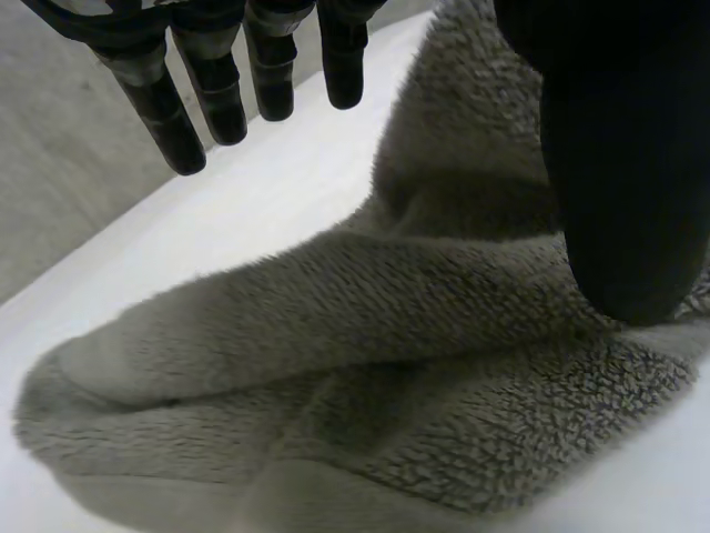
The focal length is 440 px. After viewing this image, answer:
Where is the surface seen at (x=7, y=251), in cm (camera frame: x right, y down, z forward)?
(-41.8, -2.2, 51.8)

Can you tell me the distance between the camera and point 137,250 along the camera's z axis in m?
0.424

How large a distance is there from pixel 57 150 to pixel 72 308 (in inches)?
10.91

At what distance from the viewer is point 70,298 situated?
15.95 inches

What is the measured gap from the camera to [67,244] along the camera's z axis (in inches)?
22.03

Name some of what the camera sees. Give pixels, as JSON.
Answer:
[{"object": "grey towel", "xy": [366, 322]}]

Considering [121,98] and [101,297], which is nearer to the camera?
[101,297]

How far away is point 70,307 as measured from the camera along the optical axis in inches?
15.10

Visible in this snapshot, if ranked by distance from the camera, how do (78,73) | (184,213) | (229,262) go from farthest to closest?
(78,73) → (184,213) → (229,262)

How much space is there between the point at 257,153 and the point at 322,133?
0.097 meters

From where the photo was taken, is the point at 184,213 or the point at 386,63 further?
the point at 386,63

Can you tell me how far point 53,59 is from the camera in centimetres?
53.0

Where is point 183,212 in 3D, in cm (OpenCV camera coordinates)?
(-18.0, -6.0, 45.5)

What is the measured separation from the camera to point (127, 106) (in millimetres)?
591

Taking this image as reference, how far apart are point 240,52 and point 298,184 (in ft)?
1.500

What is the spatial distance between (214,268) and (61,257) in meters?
0.379

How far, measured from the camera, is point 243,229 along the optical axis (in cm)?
33.5

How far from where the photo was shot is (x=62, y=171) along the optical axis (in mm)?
547
